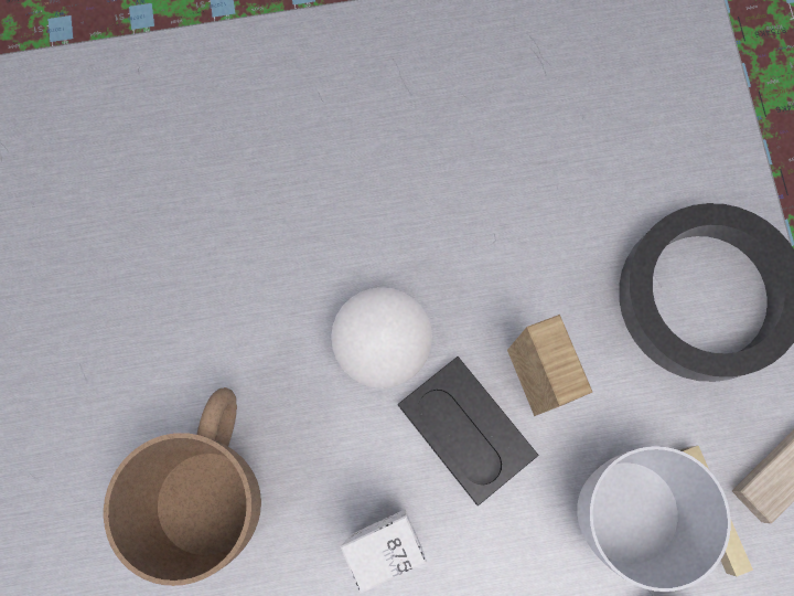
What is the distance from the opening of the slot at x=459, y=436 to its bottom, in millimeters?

7

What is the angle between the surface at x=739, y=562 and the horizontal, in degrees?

0

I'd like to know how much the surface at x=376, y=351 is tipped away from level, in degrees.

25

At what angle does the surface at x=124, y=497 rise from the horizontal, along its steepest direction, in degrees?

87

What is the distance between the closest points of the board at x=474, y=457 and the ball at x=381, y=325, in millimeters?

11

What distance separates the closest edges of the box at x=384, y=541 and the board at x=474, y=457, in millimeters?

33

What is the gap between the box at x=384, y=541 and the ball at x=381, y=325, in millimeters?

68

